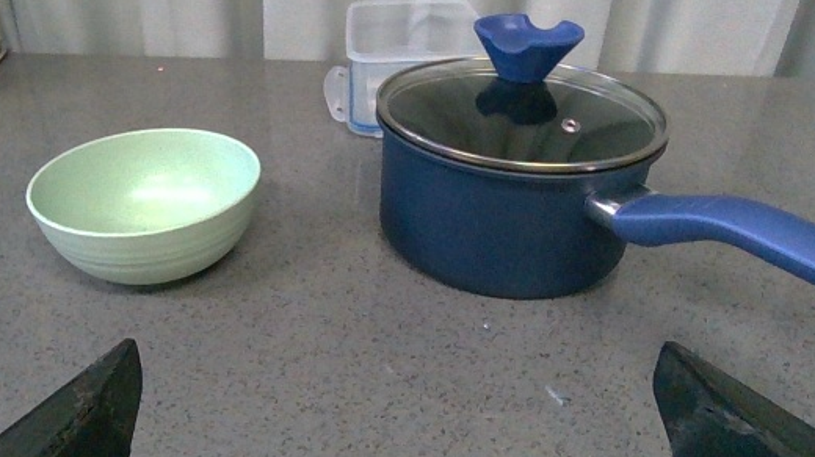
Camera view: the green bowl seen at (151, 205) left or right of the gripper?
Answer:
left
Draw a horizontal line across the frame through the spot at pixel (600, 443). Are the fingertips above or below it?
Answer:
above
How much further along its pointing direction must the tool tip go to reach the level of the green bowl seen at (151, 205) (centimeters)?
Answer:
29.6 cm
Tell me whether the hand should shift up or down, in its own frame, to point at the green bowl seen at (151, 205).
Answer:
down
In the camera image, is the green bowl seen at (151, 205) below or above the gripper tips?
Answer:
above
